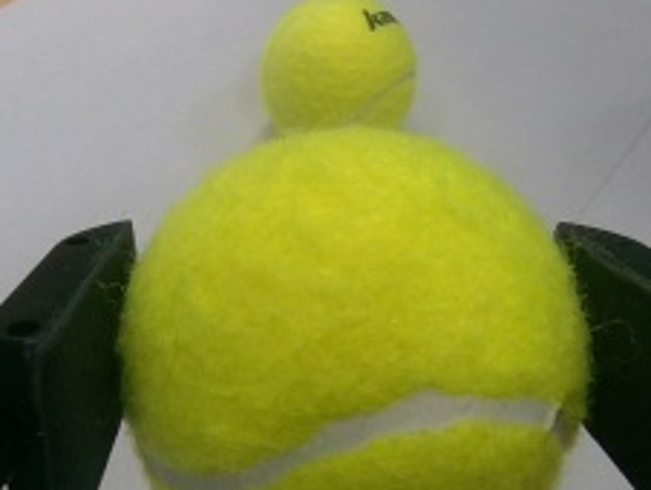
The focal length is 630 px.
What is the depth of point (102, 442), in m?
0.09
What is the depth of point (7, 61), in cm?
30.8
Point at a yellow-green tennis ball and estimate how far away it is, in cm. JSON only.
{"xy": [338, 67], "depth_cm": 23.8}
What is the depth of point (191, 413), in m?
0.08
